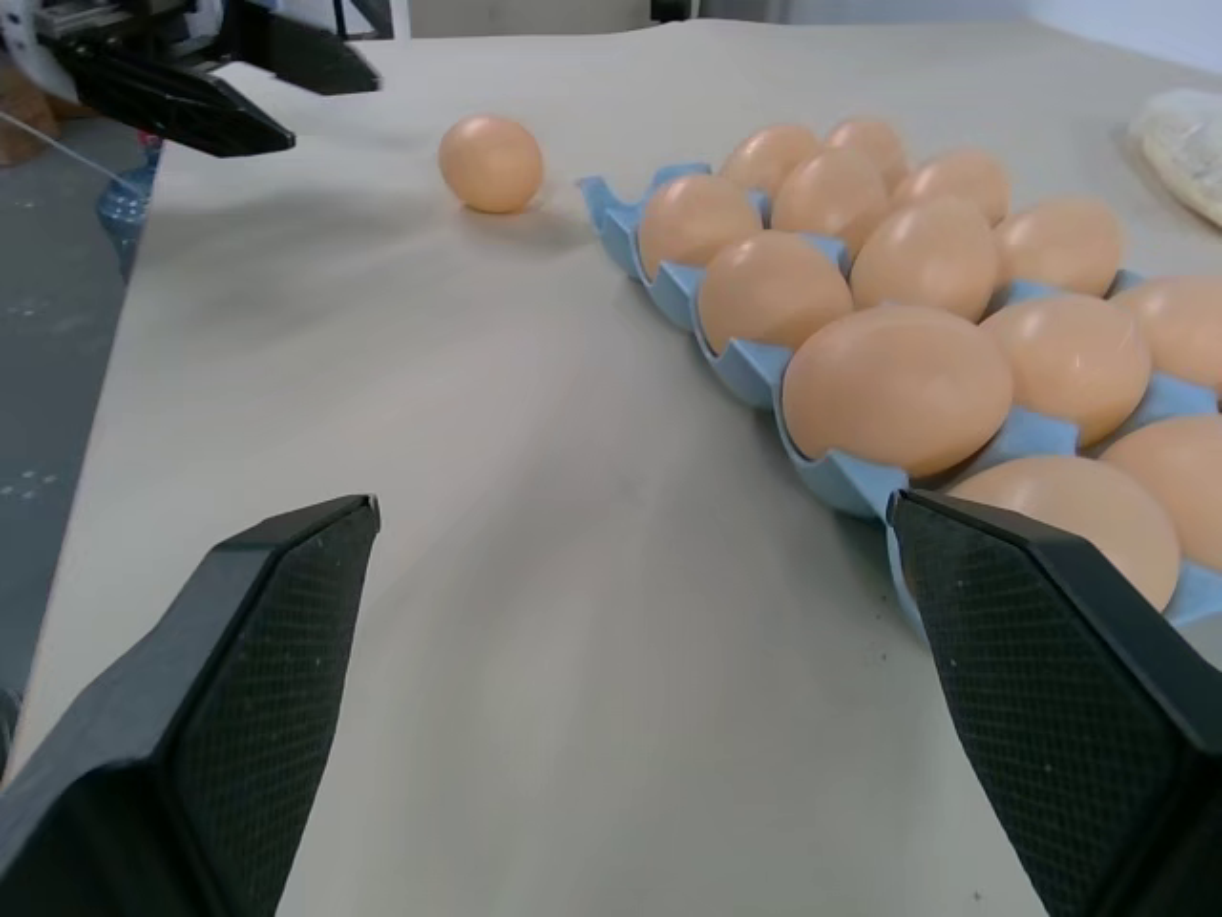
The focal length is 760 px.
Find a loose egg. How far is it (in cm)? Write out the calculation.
Location: (489, 161)
Opposite edges: (440, 164), (543, 164)
Apparent span = 543 - 440 = 103 px
True span ≈ 4.5 cm
Distance = focal length · true span / apparent span = 760 · 4.5 / 103 = 33.2 cm
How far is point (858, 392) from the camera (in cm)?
17.1
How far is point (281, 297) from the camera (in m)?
0.280
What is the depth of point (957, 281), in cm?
21.9
